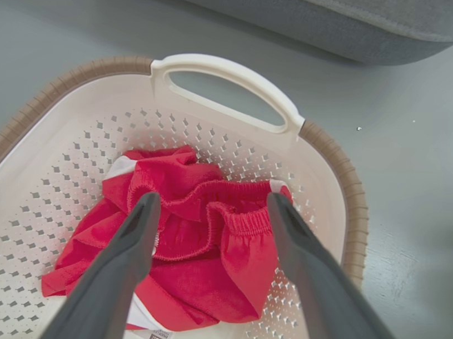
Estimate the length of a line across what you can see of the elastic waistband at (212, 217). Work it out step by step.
Physical size: about 5.8 cm
Edges: (202, 183), (221, 245)
Size in pixels = sqrt((221 - 202)^2 + (245 - 183)^2) = 65 px
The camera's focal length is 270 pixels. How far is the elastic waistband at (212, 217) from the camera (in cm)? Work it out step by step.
Distance = focal length * physical size / size in pixels = 270 * 5.8 / 65 = 24.1 cm
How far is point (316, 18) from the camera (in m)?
0.313
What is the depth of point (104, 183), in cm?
27.8
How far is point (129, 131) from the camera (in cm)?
27.1
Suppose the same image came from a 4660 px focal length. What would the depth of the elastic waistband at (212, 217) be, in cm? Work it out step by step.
Distance = focal length * physical size / size in pixels = 4660 * 5.8 / 65 = 415.8 cm
